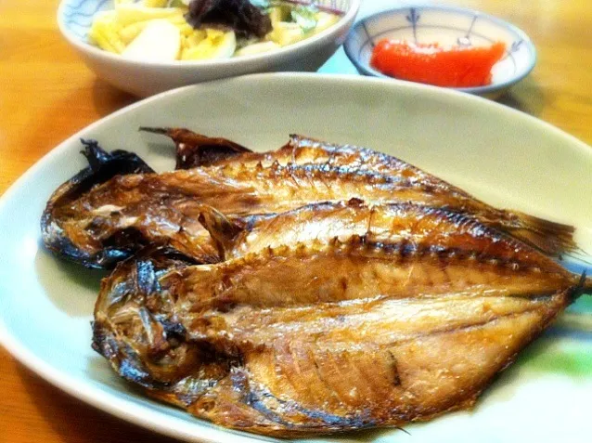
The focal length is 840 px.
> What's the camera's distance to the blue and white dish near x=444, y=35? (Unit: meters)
0.463 meters
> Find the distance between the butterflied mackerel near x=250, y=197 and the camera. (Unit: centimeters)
33.7 centimeters
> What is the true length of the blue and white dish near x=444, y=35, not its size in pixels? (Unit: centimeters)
10.0 centimeters
